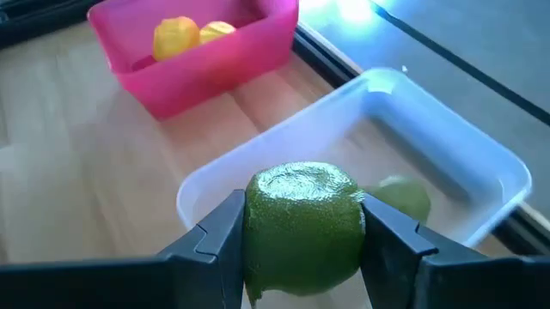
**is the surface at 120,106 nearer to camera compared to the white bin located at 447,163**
no

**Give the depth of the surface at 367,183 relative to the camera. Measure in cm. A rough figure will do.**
23 centimetres

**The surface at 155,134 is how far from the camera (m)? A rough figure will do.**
0.27 metres

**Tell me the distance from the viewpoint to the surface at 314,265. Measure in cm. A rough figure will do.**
9 centimetres

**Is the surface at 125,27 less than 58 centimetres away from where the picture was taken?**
yes

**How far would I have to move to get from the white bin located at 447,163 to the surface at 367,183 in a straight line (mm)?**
61 millimetres

